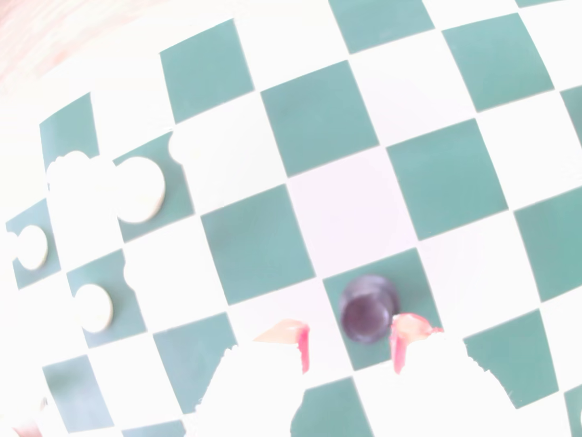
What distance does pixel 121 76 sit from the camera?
0.206 meters

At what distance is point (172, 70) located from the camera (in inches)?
7.88

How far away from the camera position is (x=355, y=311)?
0.520ft

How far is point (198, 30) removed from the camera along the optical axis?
199 millimetres

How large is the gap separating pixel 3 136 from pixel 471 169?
234 mm

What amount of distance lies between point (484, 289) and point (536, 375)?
4.2 cm

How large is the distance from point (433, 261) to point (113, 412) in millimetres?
155

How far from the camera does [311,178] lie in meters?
0.185

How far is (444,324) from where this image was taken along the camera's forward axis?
172 mm

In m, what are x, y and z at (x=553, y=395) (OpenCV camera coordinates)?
(0.101, 0.070, 0.161)

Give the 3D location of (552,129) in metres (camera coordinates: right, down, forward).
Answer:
(0.100, -0.035, 0.168)

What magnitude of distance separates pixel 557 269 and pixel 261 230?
11.3 centimetres

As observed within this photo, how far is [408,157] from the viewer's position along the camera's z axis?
179 mm

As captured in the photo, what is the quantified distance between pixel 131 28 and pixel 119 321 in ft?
0.439

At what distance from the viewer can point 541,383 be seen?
6.42 inches

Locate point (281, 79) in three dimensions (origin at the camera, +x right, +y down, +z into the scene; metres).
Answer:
(-0.005, -0.055, 0.190)

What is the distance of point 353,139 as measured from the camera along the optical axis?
183 mm

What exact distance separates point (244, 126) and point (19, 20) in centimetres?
17.9
